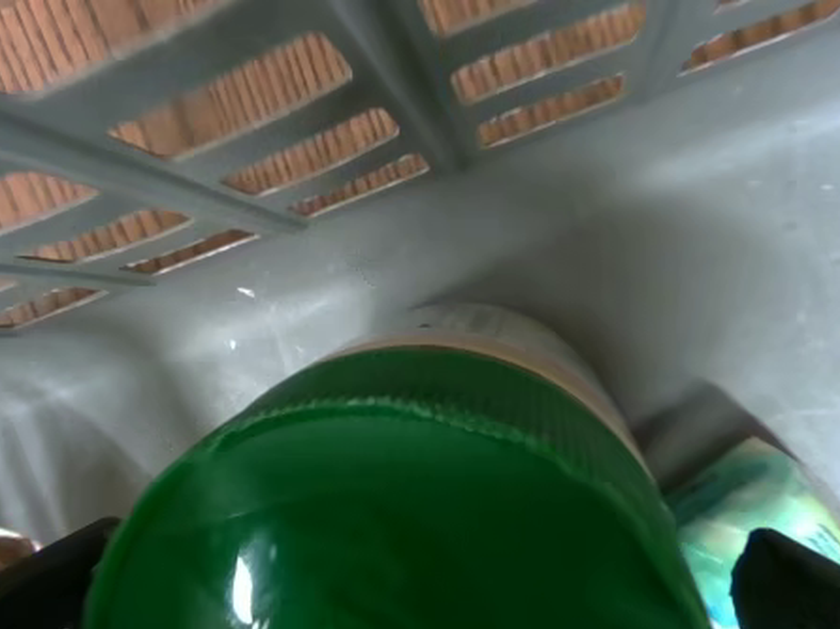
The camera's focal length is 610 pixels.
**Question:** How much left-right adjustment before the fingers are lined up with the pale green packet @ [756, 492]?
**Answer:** 2.6 inches to the right

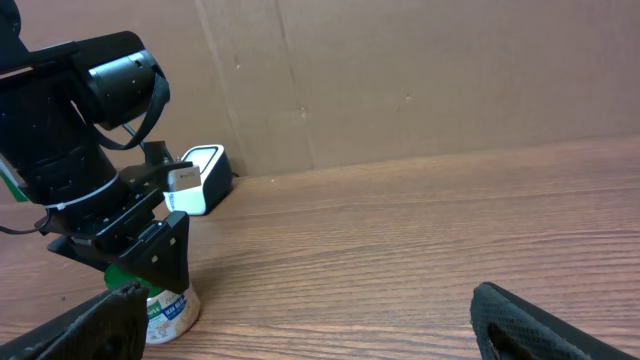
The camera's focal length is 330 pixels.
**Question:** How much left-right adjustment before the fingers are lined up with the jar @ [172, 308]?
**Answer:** 5.7 inches to the left

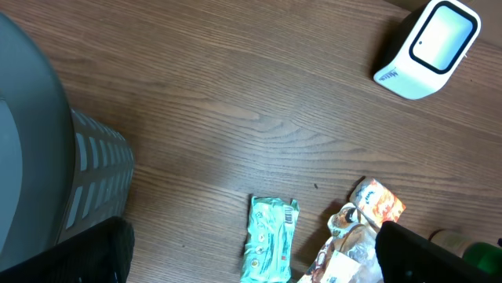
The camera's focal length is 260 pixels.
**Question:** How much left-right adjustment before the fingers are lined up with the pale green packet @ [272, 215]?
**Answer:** 1.2 inches to the right

